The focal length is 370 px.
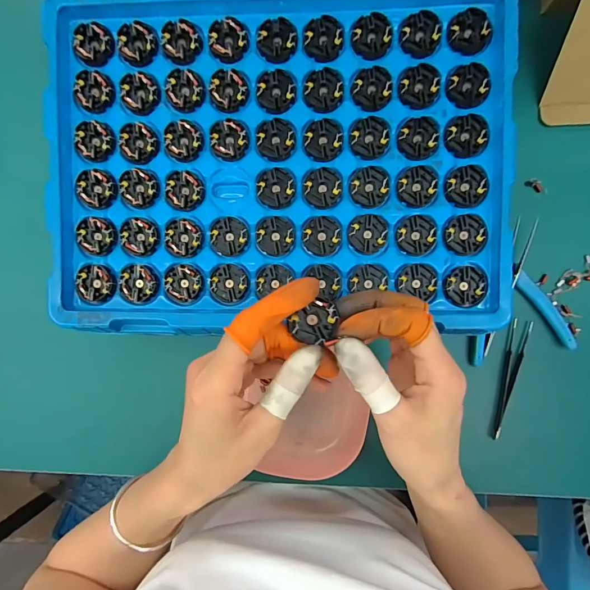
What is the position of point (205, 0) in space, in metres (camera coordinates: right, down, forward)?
(-0.071, -0.233, 0.315)

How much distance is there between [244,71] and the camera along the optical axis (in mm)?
315

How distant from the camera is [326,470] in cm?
34.0

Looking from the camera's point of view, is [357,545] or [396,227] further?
[396,227]

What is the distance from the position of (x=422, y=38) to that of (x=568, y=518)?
76.4 cm

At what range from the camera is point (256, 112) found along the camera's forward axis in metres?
0.313

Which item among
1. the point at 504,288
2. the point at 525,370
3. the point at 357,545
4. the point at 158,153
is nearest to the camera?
the point at 357,545

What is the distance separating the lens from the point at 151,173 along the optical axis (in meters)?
0.315

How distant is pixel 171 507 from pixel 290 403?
0.341 feet

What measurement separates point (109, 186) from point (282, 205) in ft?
0.473

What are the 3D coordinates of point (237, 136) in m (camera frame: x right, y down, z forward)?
(-0.046, -0.128, 0.312)

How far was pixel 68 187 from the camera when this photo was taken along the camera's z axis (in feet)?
1.029

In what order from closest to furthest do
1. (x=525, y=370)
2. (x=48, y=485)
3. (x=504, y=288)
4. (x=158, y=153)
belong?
(x=504, y=288)
(x=158, y=153)
(x=525, y=370)
(x=48, y=485)

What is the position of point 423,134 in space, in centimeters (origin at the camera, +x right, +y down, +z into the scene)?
(10.3, -12.7, 30.4)

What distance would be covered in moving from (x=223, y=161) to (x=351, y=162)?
0.345 feet

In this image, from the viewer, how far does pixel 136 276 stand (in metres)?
0.308

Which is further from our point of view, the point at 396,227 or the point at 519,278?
the point at 519,278

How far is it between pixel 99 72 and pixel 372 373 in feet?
1.074

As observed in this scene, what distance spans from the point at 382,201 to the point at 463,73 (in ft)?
0.381

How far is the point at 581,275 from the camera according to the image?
0.353 m

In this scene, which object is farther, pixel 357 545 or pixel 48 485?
pixel 48 485

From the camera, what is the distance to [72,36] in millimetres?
325

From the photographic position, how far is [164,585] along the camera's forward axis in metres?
0.215
